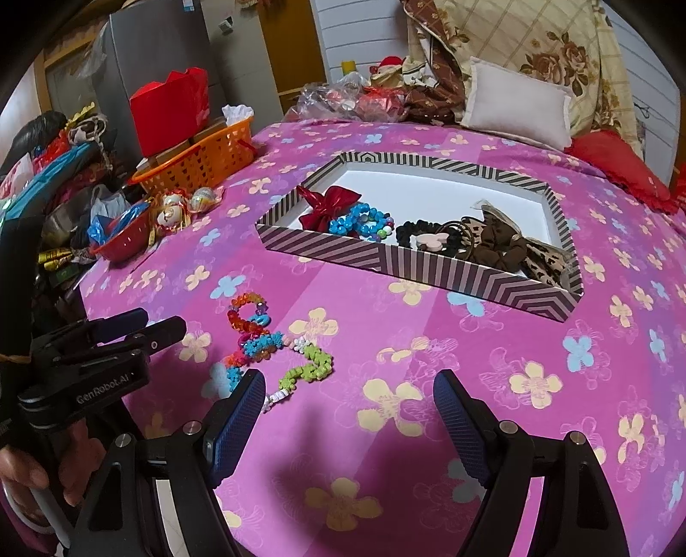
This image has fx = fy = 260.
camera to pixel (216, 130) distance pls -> Roughly 0.447 m.
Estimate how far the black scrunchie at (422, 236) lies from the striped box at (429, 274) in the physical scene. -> Roughly 0.060 m.
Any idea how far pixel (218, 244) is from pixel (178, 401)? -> Roughly 0.227 m.
